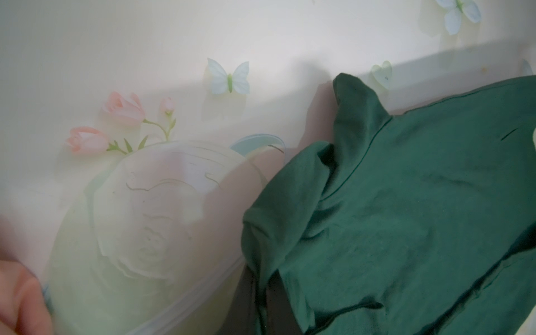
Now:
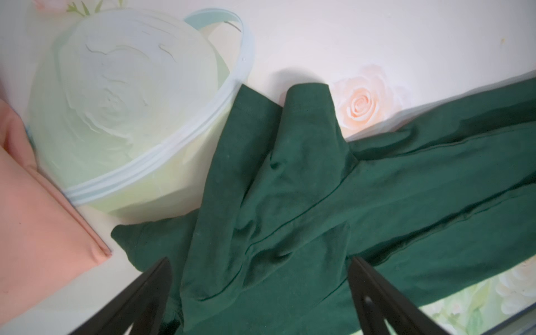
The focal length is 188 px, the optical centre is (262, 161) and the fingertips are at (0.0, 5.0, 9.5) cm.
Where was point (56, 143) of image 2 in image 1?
[81, 299]
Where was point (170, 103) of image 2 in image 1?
[215, 232]
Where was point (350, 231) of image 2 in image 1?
[388, 331]
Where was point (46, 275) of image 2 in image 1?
out of view
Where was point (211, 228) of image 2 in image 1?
out of view
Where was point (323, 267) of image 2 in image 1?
out of view
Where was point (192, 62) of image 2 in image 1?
[237, 187]
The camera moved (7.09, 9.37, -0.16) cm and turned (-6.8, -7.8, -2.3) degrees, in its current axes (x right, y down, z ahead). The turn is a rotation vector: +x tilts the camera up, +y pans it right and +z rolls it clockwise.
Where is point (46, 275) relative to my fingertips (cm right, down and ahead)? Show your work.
Same point in image 1: out of view, so can't triangulate
Depth by eye ≈ 16.7 cm
Right of the camera ≈ -19.2 cm
Down from the camera ≈ 9.6 cm
Offset = (right, down, depth) − fingertips = (-19.2, 9.6, 16.7) − (0.0, 5.0, 9.5) = (-19.2, 4.6, 7.2) cm
Would the fingertips close on that exact spot? no
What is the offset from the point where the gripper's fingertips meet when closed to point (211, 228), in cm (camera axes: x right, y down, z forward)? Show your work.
Same point in image 1: out of view, so can't triangulate
Depth by eye ≈ 19.5 cm
Right of the camera ≈ -5.2 cm
Down from the camera ≈ 6.5 cm
Offset = (right, down, depth) − fingertips = (-5.2, 6.5, 19.5) − (0.0, 5.0, 9.5) = (-5.2, 1.5, 10.0) cm
Would the fingertips close on that exact spot? no
